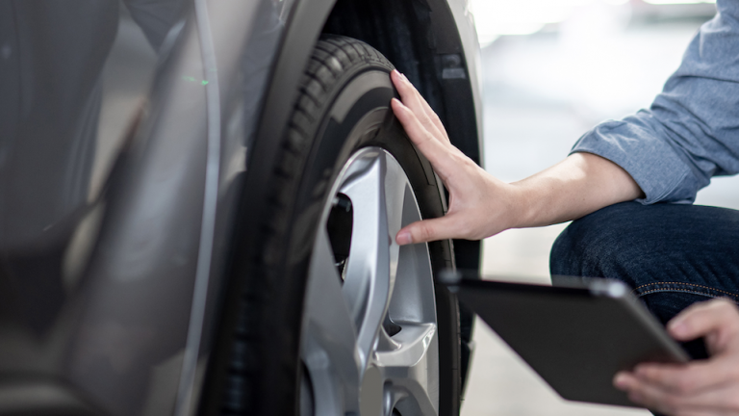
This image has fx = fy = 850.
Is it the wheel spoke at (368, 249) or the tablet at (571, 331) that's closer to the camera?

tablet

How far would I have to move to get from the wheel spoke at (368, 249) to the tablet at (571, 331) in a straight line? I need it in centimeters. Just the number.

23.9

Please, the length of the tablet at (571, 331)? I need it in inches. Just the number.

8.2

